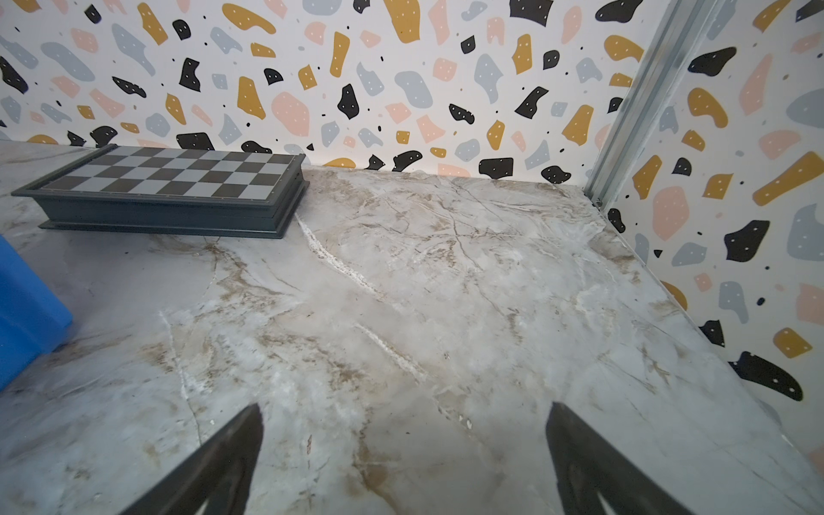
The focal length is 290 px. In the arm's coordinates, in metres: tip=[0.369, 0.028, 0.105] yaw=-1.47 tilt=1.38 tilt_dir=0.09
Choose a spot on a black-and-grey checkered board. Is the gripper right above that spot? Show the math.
Black-and-grey checkered board: at (135, 170)
Going straight down, the gripper lands at: (392, 508)
Error right in the picture ≈ -0.299 m
Error up in the picture ≈ 0.268 m
Picture right, in the arm's axes = (cos(yaw), sin(yaw)) = (cos(-1.47), sin(-1.47)) = (0.101, -0.995)
Picture up, in the arm's axes = (-sin(yaw), cos(yaw)) = (0.995, 0.101)
Move = error right × picture right + error up × picture up = -0.299 × (0.101, -0.995) + 0.268 × (0.995, 0.101) = (0.236, 0.325) m
New position = tip + move = (0.369, 0.028) + (0.236, 0.325) = (0.605, 0.353) m
Length of the move = √(0.236² + 0.325²) = 0.402 m
Lined up (within 0.02 m)? 0.402 ≥ 0.02, so no
